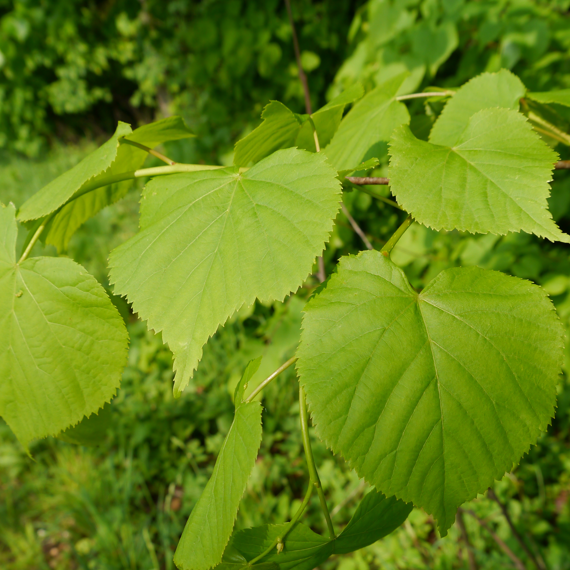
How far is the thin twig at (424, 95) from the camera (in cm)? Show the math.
Endpoints: (395, 98), (454, 92)
Real span ≈ 3.3 cm
Span in the image = √((454 - 395)² + (98 - 92)²) = 59 px
Focal length ≈ 760 px
Distance = focal length × real span / span in the image = 760 × 3.3 / 59 = 42.5 cm
